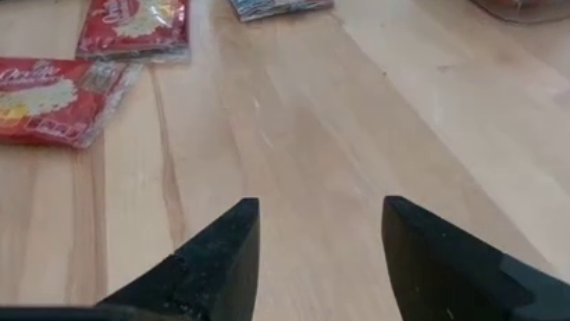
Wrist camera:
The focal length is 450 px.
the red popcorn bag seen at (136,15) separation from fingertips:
40 centimetres
